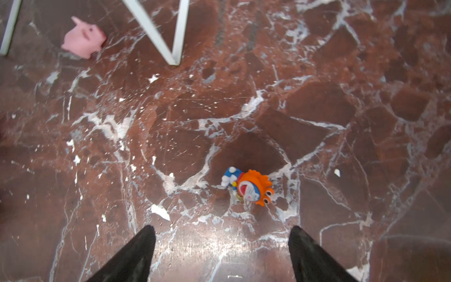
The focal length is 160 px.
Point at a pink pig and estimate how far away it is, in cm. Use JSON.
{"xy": [85, 39], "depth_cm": 20.5}
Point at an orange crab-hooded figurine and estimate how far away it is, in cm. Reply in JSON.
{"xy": [251, 184], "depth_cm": 15.3}
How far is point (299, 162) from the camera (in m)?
0.18
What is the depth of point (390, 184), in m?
0.16
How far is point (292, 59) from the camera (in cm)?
19.0
